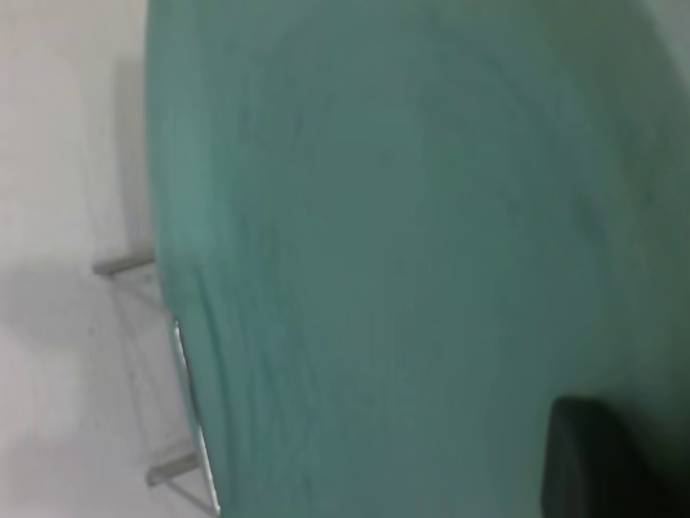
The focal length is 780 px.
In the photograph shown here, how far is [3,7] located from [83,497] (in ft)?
0.631

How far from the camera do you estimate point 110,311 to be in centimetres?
31.3

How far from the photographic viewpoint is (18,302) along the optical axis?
29.9 centimetres

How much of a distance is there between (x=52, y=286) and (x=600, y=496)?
254 millimetres

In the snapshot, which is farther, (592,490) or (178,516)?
(178,516)

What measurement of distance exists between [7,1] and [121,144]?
0.067 meters

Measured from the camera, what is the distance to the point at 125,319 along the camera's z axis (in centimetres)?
31.6

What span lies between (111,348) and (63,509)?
64mm

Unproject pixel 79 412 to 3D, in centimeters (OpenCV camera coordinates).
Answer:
(-10.5, 6.1, 30.8)

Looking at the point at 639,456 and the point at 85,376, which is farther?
the point at 85,376

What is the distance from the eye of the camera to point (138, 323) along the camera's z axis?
31.8 centimetres

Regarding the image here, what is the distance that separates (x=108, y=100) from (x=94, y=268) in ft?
0.222

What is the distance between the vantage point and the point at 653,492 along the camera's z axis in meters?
0.097

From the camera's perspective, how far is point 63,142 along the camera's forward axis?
12.08 inches

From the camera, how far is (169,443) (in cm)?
32.3

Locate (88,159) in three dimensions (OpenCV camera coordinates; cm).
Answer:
(-10.2, -4.0, 31.1)

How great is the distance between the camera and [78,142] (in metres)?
0.309

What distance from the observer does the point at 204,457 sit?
318mm

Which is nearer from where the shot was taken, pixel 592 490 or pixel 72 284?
pixel 592 490

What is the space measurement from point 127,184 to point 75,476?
0.117 metres

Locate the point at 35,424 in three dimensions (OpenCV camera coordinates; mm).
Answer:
(-119, 64, 301)
